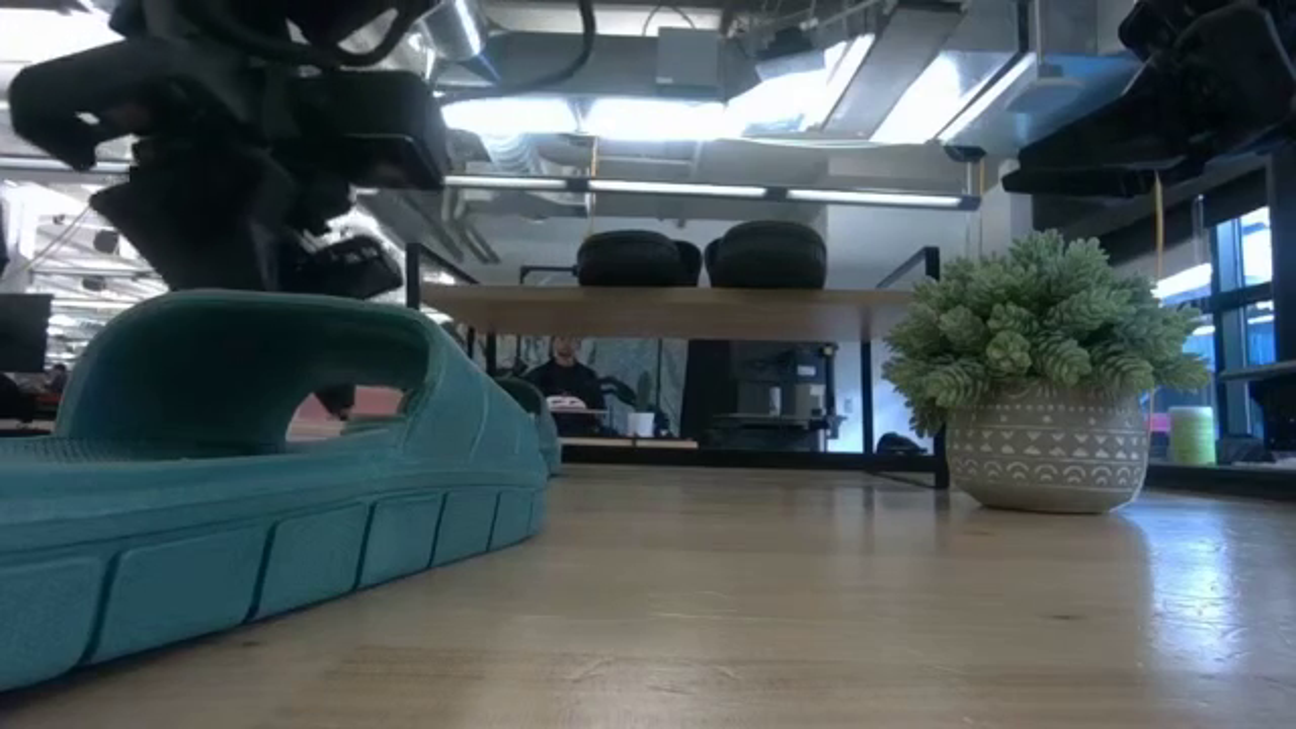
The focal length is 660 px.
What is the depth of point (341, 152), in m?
0.287
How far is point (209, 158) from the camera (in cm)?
22.6
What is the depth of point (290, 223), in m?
0.310
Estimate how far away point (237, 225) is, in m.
0.237
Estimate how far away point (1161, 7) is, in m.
0.381
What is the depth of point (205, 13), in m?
0.280
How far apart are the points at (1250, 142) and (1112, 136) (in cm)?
8.1
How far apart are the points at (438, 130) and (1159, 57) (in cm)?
37.3
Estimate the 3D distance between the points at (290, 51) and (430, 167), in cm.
8.9
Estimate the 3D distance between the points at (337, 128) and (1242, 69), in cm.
41.4
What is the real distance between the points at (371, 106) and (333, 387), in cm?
12.3
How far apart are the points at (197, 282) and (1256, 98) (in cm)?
46.5
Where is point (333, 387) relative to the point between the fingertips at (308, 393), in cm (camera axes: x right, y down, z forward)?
-0.3, -0.1, 2.8
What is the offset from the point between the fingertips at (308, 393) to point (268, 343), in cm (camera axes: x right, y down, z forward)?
0.1, -2.0, -3.0
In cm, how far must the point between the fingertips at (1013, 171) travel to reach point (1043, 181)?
3.8
